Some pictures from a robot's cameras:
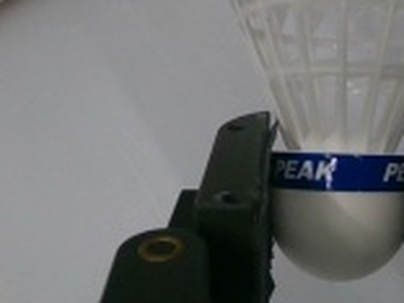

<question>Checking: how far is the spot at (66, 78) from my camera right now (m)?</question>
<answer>0.216 m or so.</answer>
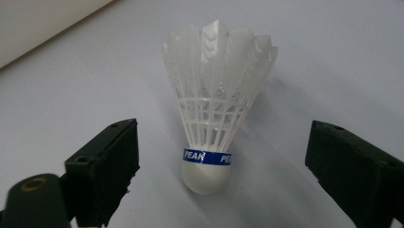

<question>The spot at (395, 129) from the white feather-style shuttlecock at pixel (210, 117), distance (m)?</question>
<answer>About 0.112 m, straight-line.</answer>
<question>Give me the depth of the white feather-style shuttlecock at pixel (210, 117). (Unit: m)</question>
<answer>Its depth is about 0.106 m.</answer>
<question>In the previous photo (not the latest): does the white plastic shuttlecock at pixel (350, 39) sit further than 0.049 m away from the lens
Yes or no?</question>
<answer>yes</answer>
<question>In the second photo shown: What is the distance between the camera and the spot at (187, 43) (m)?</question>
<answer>It's 0.104 m away.</answer>
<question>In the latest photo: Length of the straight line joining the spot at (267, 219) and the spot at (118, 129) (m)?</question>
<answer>Best guess: 0.091 m.</answer>
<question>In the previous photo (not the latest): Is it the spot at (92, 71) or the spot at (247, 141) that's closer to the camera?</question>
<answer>The spot at (247, 141), it seems.</answer>
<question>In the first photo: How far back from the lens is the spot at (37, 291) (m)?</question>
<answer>I'd estimate 0.188 m.</answer>
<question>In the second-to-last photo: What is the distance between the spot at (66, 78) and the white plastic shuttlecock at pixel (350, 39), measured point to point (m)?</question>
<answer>Around 0.152 m.</answer>
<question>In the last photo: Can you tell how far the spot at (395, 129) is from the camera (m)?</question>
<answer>Around 0.122 m.</answer>
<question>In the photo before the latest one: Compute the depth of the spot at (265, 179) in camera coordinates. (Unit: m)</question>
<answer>It's about 0.083 m away.</answer>
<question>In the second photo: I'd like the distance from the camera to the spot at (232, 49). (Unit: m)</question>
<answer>Roughly 0.101 m.</answer>
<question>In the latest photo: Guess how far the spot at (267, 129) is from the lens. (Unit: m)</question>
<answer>About 0.131 m.</answer>
